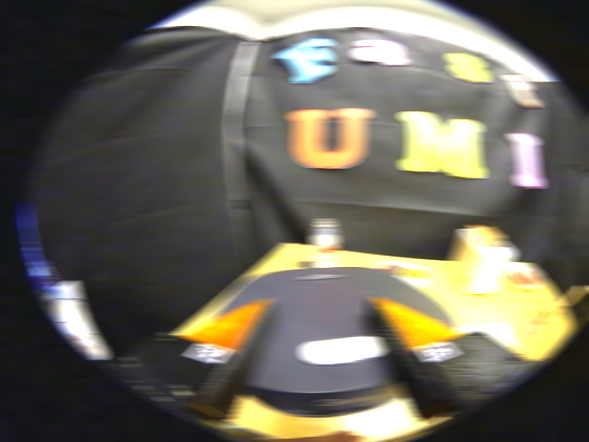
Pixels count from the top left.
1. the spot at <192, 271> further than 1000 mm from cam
Nope
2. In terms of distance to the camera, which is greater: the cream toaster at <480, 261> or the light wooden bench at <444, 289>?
The light wooden bench
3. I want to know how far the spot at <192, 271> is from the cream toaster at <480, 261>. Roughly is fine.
Approximately 1085 mm
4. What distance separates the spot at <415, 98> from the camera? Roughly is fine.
Approximately 517 mm
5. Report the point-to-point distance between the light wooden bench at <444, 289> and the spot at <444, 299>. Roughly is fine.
Approximately 51 mm
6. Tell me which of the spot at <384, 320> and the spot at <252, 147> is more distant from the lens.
The spot at <252, 147>
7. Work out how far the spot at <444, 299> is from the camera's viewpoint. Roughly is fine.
Approximately 374 mm
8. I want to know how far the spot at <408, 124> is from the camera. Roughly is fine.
Approximately 565 mm
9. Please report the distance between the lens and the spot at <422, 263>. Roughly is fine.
Approximately 568 mm
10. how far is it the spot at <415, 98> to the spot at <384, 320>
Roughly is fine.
Approximately 856 mm
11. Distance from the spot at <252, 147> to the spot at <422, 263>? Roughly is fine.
Approximately 884 mm
